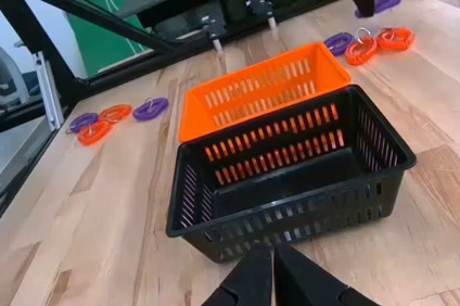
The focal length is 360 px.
Question: If the wrist camera were aimed at the orange coil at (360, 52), which way should it pan to aim at the purple spring keychain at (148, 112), right or left?
A) left
B) right
Answer: A

Question: To shift a zoomed-in viewing window from the purple spring keychain over to the orange coil, would the window move left or right?
A) right
B) left
Answer: A

Question: For a loop over y counting up from 0 in top-left-origin pixel coordinates, which is reached first, the orange coil or the purple spring keychain?
A) the orange coil
B) the purple spring keychain
Answer: A

